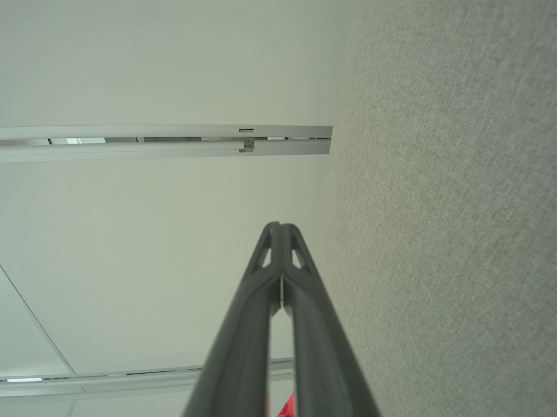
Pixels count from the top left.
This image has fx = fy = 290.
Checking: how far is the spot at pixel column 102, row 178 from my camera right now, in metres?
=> 0.582 m from the camera.
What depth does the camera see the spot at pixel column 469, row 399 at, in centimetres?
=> About 16.7 cm.
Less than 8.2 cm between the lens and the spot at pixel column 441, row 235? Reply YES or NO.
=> NO
